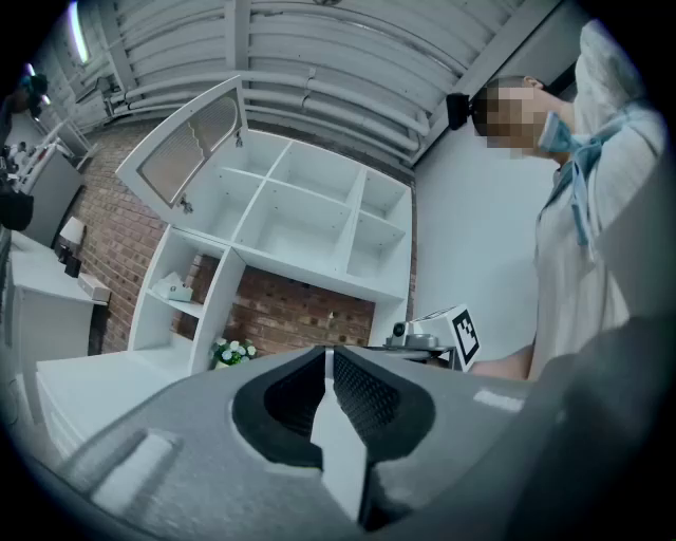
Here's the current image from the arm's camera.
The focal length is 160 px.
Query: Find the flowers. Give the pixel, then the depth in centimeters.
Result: column 232, row 351, 50.7 centimeters
